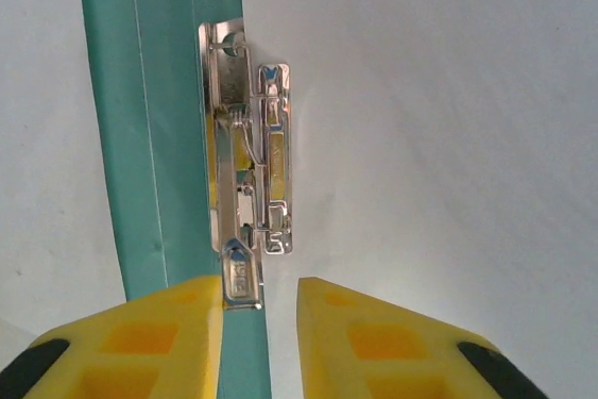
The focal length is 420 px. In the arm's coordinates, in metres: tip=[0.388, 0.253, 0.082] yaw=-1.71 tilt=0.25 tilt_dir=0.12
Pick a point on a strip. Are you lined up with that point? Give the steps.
Strip: pixel (163, 104)
Going straight down, the gripper lands at: (271, 203)
Error right in the picture ≈ -0.040 m
Error up in the picture ≈ 0.034 m
Picture right, in the arm's axes = (cos(yaw), sin(yaw)) = (cos(-1.71), sin(-1.71)) = (-0.139, -0.990)
Picture up, in the arm's axes = (-sin(yaw), cos(yaw)) = (0.990, -0.139)
Move = error right · picture right + error up · picture up = -0.040 · (-0.139, -0.990) + 0.034 · (0.990, -0.139) = (0.039, 0.035) m
Goal = tip + move = (0.388, 0.253) + (0.039, 0.035) = (0.427, 0.288) m
Distance to move = √(0.039² + 0.035²) = 0.052 m
Lined up (within 0.02 m)? 0.052 ≥ 0.02, so no
